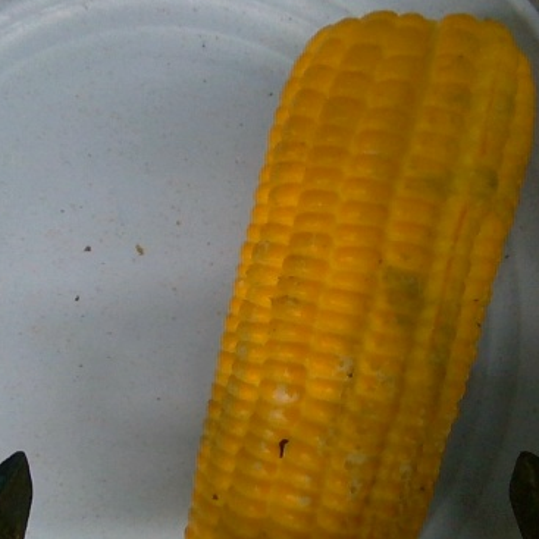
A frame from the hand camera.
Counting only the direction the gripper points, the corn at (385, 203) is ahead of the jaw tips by 0.7 in.
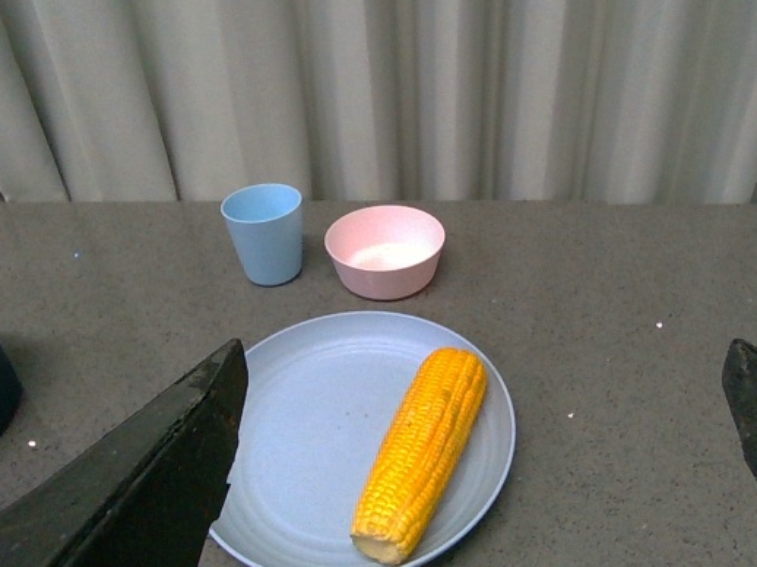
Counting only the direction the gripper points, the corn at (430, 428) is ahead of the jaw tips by 7.0 in.
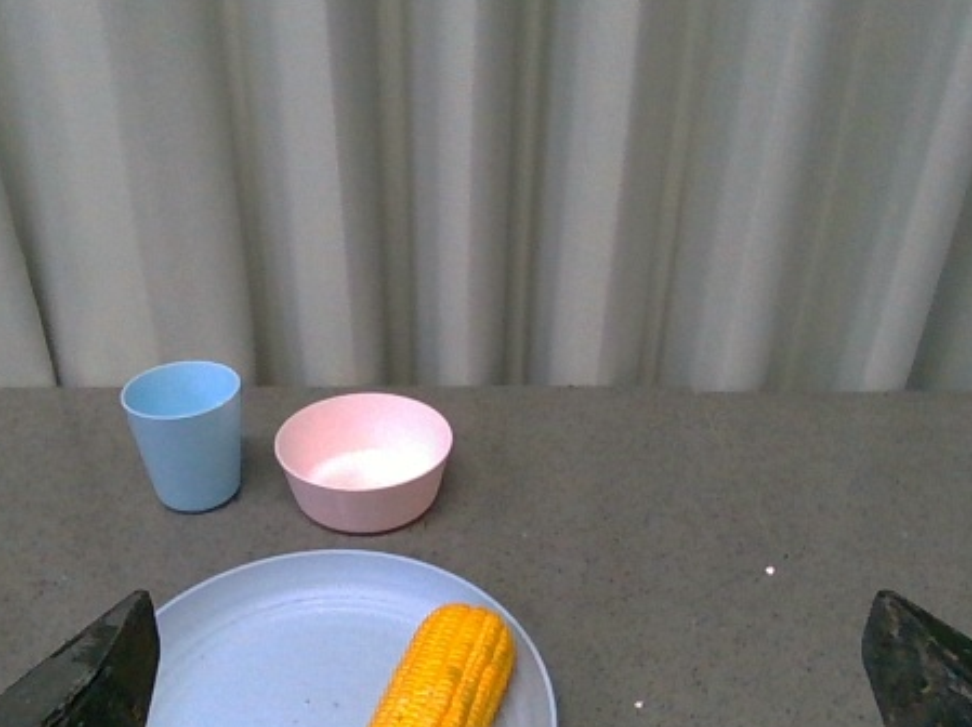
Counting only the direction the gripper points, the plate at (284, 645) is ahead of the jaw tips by 10.5 in.
